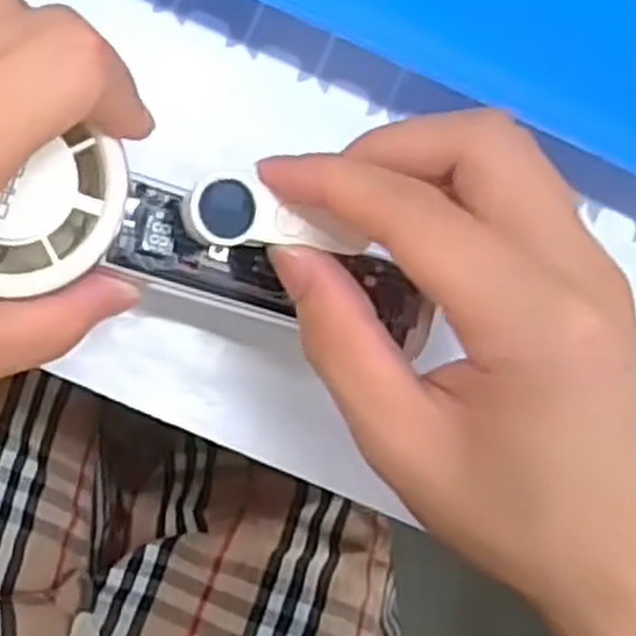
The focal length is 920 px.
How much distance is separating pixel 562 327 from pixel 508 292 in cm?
1.3

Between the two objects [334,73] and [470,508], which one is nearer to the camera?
[470,508]

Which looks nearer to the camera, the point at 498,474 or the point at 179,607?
the point at 498,474

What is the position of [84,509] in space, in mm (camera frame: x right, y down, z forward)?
(-124, 101, 487)

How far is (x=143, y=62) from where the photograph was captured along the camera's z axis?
0.939 ft

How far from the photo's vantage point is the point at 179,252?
0.25 m

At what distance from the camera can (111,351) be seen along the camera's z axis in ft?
0.94

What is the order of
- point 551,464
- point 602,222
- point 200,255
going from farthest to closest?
1. point 602,222
2. point 200,255
3. point 551,464

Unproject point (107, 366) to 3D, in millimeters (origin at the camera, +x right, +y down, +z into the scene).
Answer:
(-66, 15, 284)

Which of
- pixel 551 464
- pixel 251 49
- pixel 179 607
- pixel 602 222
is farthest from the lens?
pixel 179 607

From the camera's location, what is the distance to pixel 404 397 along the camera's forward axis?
0.730 ft

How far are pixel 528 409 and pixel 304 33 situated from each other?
0.521ft

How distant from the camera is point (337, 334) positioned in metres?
0.23

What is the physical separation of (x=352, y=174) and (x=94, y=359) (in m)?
0.11

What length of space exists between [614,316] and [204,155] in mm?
135

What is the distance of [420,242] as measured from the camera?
0.686 feet

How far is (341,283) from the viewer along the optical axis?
231 millimetres

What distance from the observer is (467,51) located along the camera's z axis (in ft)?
1.05

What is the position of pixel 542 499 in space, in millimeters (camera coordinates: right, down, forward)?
(49, 40, 214)

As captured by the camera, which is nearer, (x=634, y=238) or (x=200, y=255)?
(x=200, y=255)

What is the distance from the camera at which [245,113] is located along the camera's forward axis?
295 mm

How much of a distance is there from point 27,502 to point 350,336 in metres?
0.29

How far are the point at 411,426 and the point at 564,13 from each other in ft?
0.60
